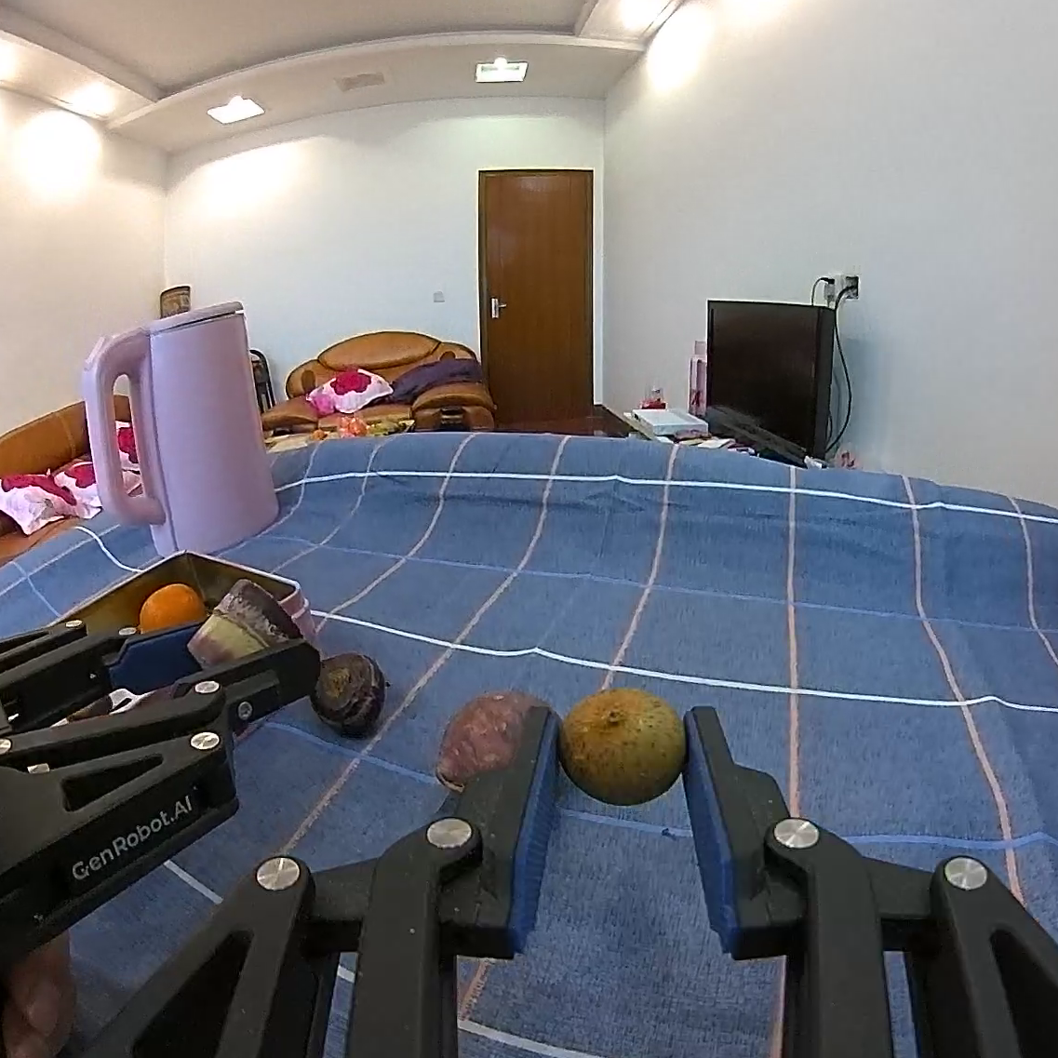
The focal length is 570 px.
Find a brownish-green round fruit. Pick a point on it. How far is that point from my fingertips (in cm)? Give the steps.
Where the fingertips would meet: pixel (619, 732), depth ≈ 12.9 cm
Brownish-green round fruit: pixel (621, 747), depth ≈ 10.6 cm
Ahead = object depth - fingertip depth = 10.6 - 12.9 = -2.3 cm
Right of the fingertips ≈ 0.0 cm
Down from the fingertips ≈ -0.4 cm
Total distance = sqrt(ahead^2 + right^2 + down^2) = sqrt((-2.3)^2 + 0.0^2 + (-0.4)^2) = 2.3 cm
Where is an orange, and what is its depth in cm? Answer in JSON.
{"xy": [177, 604], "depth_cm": 27.0}
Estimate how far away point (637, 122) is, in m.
2.797
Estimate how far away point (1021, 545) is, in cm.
32.9
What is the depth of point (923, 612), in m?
0.329
